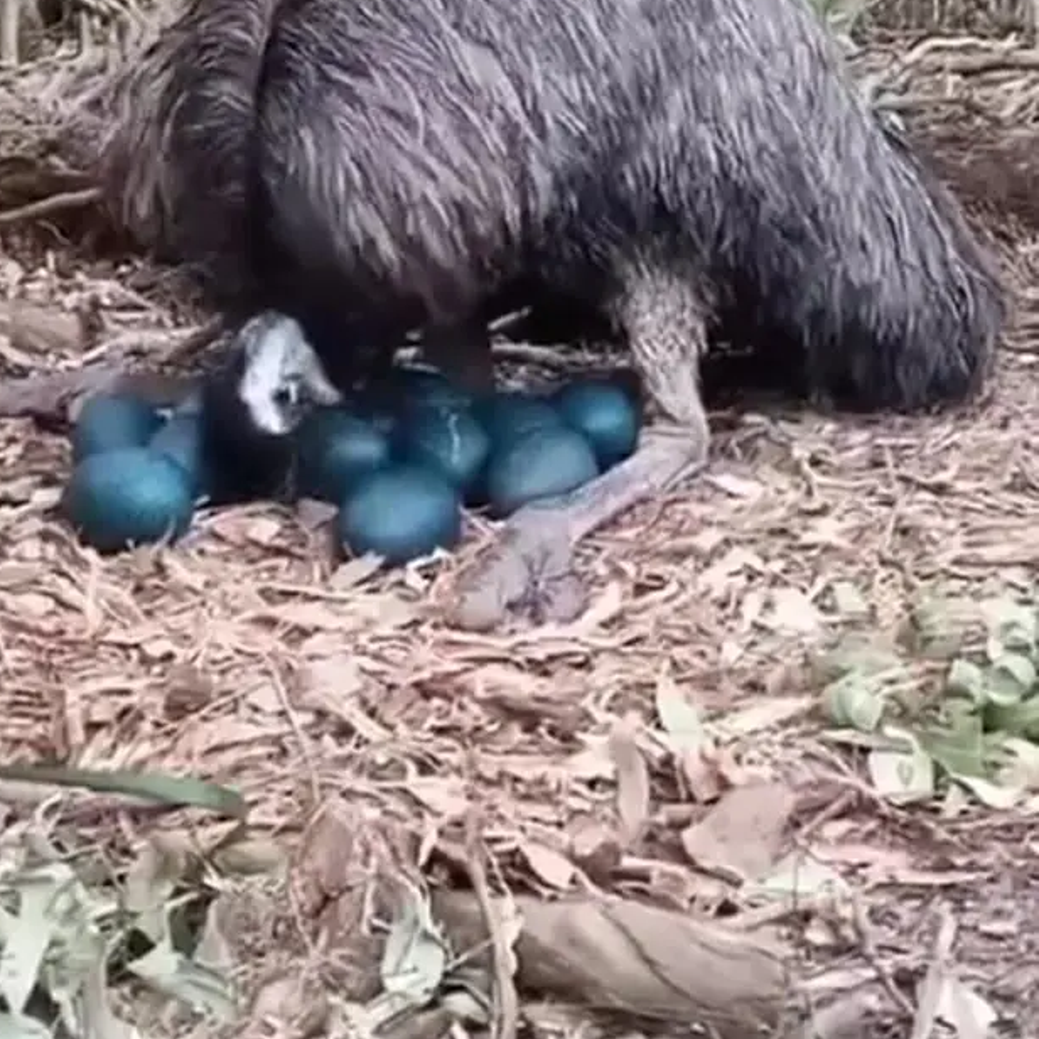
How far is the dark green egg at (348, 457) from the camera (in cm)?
228.1
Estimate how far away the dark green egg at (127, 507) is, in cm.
218.0
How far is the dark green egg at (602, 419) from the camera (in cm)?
243.0
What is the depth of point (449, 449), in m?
2.334
